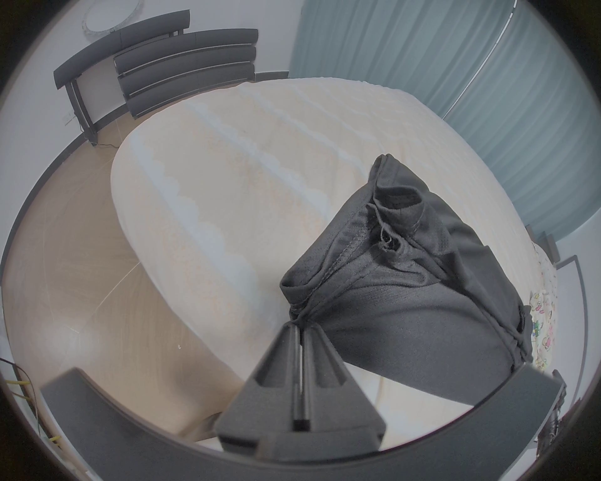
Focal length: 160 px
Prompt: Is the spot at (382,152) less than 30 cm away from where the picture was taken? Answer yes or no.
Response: Yes.

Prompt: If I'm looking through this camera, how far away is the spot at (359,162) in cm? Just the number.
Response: 16.2

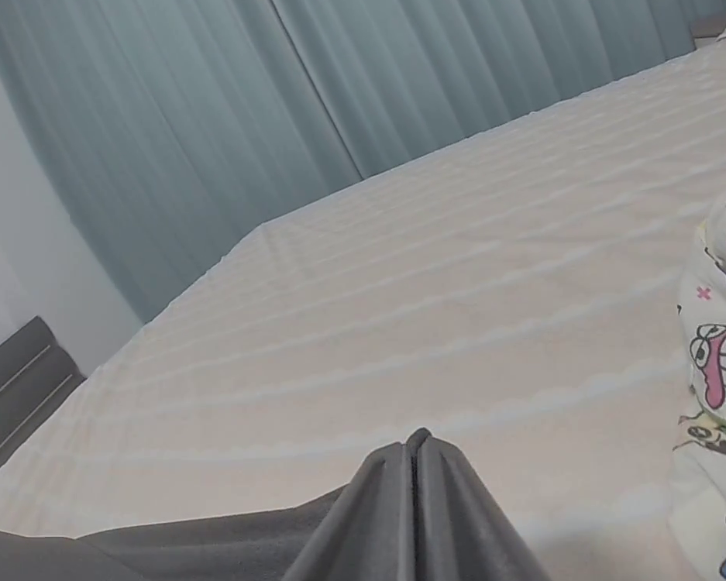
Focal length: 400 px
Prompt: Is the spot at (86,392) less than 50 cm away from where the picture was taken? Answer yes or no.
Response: No.

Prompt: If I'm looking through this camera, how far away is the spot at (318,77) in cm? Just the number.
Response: 131.5

